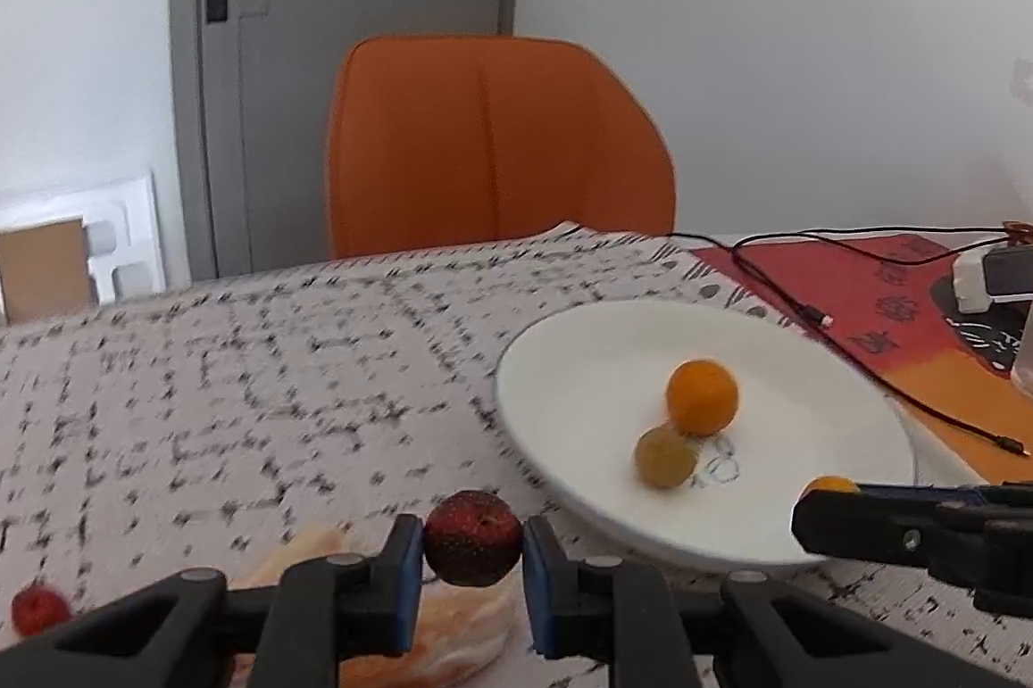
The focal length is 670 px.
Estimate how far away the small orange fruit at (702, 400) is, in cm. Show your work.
True span ≈ 3.7 cm
Edges: (702, 360), (702, 435)
Span in the image = 435 - 360 = 75 px
Distance from the camera = focal length × true span / span in the image = 670 × 3.7 / 75 = 33.1 cm
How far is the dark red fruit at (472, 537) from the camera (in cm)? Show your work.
True span ≈ 2.2 cm
Edges: (472, 491), (472, 586)
Span in the image = 586 - 491 = 95 px
Distance from the camera = focal length × true span / span in the image = 670 × 2.2 / 95 = 15.5 cm
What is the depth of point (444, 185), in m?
0.74
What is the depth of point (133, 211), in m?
1.43
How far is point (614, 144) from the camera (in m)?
0.82
